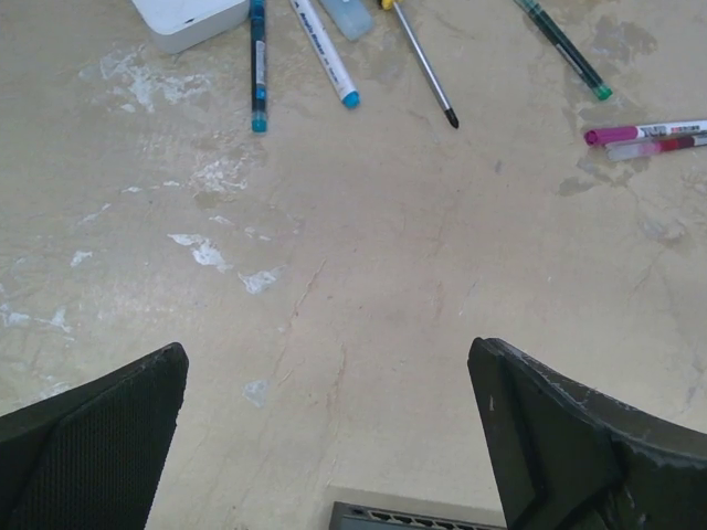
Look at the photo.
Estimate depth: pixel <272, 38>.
13 inches.

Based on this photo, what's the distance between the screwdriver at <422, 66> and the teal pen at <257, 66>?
5 inches.

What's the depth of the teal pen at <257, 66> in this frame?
12 inches.

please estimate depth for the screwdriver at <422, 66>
14 inches.

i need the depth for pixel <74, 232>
11 inches.

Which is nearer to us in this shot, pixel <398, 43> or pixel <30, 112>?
Pixel <30, 112>.

